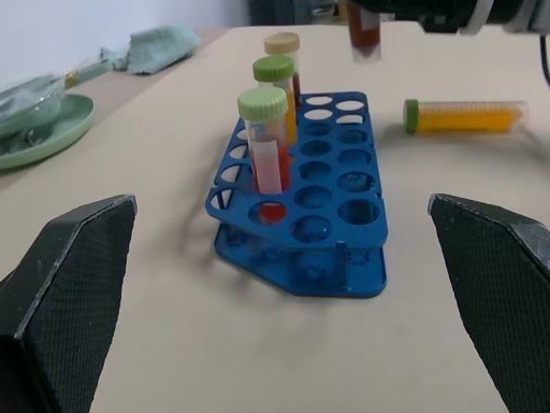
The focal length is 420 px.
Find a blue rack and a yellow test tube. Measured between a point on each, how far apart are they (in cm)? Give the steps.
Blue rack: at (337, 168), depth ≈ 33.1 cm
Yellow test tube: at (423, 116), depth ≈ 43.2 cm
Gap across the image ≈ 12.5 cm
Depth gap = 43.2 − 33.1 = 10.1 cm
Straight-line distance = √(gap across the image² + depth gap²) = √(12.5² + 10.1²) = 16.1 cm
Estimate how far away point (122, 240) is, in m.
0.095
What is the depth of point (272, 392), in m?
0.230
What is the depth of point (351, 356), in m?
0.241
